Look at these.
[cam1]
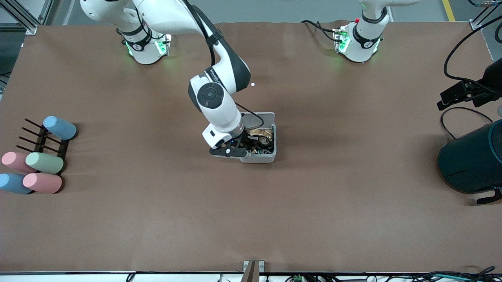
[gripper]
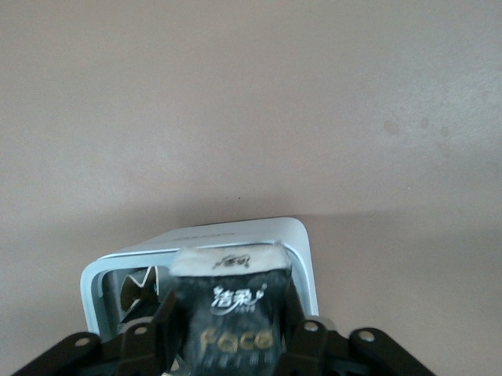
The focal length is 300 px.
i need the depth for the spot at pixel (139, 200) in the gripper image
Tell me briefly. 13 inches, roughly.
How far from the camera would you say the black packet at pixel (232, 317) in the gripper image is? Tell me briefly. Close to 5 inches.
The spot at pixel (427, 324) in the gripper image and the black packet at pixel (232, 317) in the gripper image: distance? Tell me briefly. Around 9 inches.
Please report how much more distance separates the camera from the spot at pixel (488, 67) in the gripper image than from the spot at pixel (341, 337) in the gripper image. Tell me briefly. About 5 inches further away.
